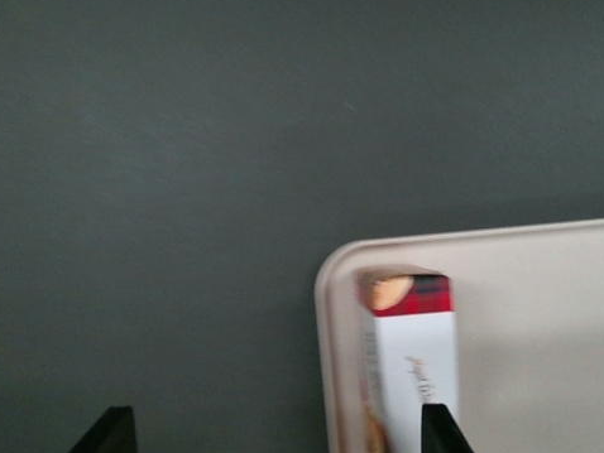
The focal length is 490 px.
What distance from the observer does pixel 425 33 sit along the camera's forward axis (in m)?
0.34

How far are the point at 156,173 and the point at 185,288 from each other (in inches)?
3.31

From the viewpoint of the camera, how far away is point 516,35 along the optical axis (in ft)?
1.10

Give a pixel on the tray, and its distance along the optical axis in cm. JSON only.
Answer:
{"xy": [585, 319], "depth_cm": 34.4}

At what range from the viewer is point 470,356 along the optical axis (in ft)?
1.14

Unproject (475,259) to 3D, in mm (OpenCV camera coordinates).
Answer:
(124, 24, 345)

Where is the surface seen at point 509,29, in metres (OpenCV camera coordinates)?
(0.142, -0.134, 0.337)

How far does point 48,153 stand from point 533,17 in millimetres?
348

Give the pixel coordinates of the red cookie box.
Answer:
(408, 370)

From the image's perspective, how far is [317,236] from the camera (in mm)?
347

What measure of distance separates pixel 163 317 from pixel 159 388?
5.3cm

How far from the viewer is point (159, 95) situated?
0.34 metres

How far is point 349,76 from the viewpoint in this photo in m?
0.34

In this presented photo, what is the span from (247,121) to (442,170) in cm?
14.0

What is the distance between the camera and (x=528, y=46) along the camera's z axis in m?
0.34

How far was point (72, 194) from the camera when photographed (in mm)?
352
